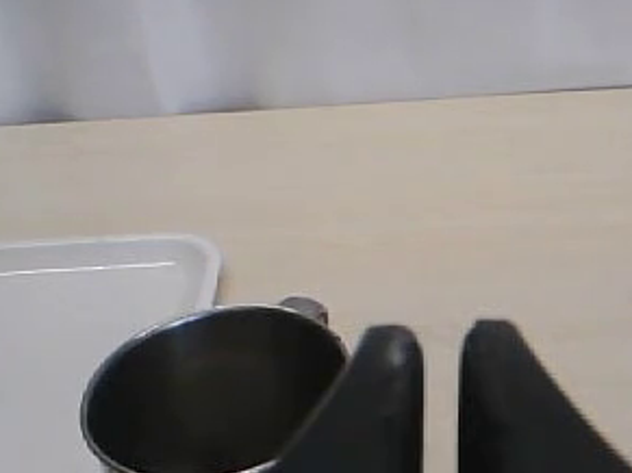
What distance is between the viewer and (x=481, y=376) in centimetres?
10.1

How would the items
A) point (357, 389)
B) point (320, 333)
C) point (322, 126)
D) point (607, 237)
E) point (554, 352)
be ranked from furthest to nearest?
point (322, 126) → point (607, 237) → point (554, 352) → point (320, 333) → point (357, 389)

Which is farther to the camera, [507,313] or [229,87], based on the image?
[229,87]

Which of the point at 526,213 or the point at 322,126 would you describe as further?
the point at 322,126

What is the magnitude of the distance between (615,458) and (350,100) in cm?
66.6

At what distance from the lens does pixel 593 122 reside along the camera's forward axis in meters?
0.689

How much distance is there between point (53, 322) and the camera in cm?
53.7

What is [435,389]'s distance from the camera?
46.8cm

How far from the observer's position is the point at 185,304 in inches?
21.20

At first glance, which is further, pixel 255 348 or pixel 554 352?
pixel 554 352

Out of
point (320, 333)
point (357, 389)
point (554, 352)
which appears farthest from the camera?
point (554, 352)

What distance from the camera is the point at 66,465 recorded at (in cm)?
44.8

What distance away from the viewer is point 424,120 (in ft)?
2.322

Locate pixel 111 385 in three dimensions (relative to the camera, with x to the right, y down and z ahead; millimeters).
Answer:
(-66, 48, 360)

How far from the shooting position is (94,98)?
74.5 centimetres

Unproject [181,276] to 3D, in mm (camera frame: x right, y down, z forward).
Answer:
(-69, 20, 563)

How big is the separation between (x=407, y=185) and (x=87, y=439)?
0.337 meters

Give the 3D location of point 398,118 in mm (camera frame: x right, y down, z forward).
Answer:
(55, -80, 714)

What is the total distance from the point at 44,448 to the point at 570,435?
39.8cm

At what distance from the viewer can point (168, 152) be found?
69.4 centimetres

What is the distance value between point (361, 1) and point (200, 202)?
18.0cm

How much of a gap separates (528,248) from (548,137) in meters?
0.137

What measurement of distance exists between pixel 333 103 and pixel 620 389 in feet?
1.144
